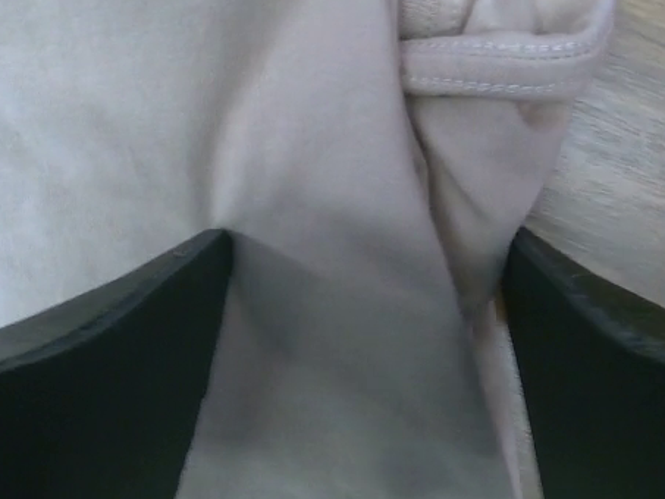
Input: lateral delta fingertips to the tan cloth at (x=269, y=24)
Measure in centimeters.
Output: About 1.9 cm to the left.
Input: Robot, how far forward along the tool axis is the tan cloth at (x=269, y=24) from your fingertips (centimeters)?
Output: About 2.3 cm, forward only.
